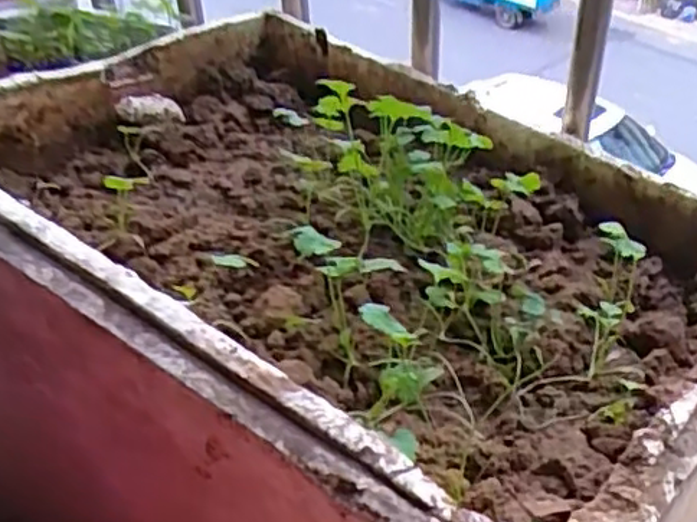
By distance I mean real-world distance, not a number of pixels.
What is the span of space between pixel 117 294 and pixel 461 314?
0.155 m

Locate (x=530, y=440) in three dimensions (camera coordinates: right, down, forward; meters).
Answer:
(0.076, 0.075, 0.331)

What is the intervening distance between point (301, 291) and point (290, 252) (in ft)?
0.097

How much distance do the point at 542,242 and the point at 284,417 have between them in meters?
0.220

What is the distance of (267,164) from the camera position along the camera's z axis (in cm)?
52.7

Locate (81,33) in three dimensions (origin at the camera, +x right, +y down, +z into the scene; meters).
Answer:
(-0.203, -0.175, 0.722)

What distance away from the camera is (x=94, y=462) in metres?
0.405

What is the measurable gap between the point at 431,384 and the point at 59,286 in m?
0.156

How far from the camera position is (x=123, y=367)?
33.8cm

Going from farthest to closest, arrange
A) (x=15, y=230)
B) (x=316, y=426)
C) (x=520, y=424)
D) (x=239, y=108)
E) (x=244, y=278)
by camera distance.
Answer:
(x=239, y=108) → (x=244, y=278) → (x=15, y=230) → (x=520, y=424) → (x=316, y=426)

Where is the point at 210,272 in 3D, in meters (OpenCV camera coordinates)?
(-0.066, 0.008, 0.435)

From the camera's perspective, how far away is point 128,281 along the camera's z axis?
345 millimetres

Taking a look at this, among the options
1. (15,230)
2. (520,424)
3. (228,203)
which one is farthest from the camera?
(228,203)

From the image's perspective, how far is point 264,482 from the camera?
30.2 cm

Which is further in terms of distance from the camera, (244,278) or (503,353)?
(244,278)

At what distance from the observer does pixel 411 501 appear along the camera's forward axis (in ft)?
0.864

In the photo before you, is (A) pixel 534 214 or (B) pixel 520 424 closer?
(B) pixel 520 424

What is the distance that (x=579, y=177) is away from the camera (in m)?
0.483

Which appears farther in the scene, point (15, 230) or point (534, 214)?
point (534, 214)

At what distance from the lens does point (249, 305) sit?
420 millimetres

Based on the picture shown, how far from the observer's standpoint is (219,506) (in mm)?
336

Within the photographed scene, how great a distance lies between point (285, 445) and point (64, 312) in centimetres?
12.0
